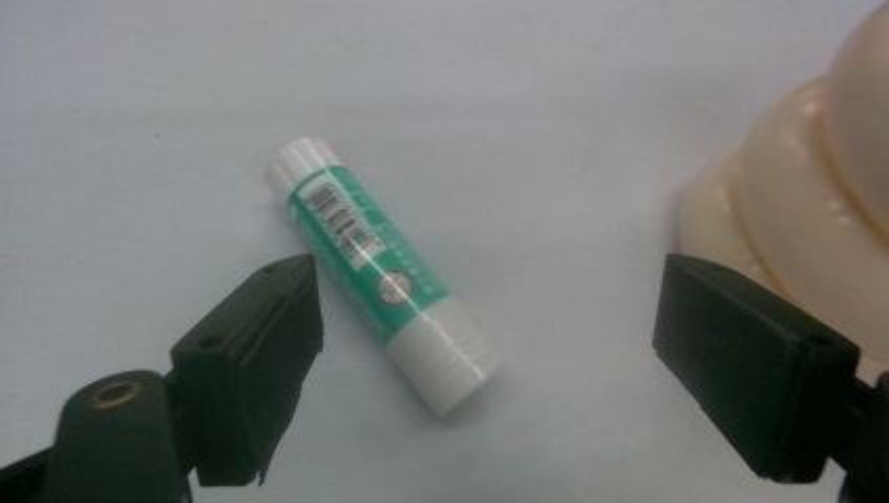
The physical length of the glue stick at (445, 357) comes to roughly 9.6 centimetres.
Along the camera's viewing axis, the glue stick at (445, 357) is 12.5 centimetres out.
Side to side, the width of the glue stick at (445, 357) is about 2.3 centimetres.
